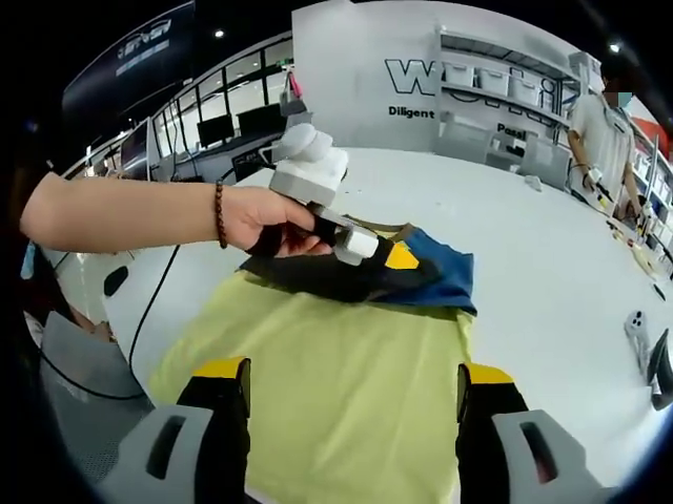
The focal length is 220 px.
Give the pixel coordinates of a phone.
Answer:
[636,326]

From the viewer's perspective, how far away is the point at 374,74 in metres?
1.858

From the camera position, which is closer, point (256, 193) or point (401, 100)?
point (256, 193)

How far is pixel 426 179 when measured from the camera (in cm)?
62.8

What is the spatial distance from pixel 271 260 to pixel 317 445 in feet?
0.858

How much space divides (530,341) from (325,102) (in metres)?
2.940

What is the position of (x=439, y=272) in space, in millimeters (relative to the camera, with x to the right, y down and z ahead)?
(118, 12, 277)

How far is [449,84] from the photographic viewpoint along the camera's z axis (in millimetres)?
1280

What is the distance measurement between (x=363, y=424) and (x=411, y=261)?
18.6cm

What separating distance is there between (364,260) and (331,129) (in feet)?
9.099

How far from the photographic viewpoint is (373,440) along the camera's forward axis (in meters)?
0.151

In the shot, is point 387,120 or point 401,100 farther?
point 387,120

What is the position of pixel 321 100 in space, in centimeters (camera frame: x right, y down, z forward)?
(-34.9, -201.6, 218.9)

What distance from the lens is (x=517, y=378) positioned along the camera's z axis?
17.1 centimetres

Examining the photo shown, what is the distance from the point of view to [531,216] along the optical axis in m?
0.448

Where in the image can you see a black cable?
[154, 294]

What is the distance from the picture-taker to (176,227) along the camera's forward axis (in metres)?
0.157

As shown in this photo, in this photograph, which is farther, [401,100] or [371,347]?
[401,100]

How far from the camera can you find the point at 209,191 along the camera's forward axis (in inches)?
6.67
